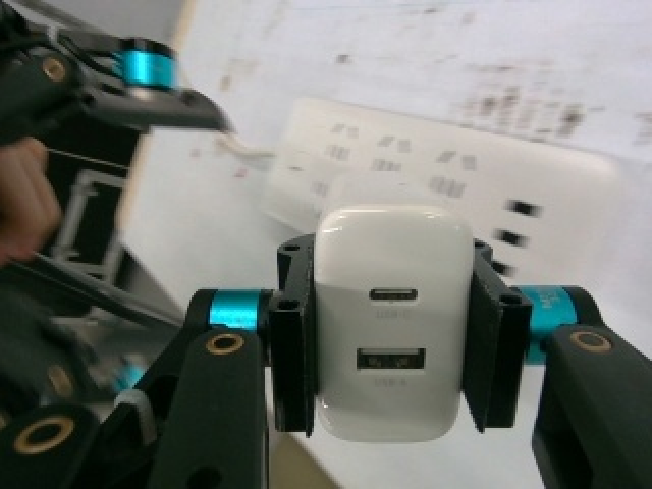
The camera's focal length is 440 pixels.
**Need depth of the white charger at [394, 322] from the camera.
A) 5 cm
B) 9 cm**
B)

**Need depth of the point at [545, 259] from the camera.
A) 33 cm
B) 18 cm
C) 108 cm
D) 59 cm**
B)

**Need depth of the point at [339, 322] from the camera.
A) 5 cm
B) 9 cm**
B)

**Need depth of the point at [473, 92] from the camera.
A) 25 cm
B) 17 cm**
A)

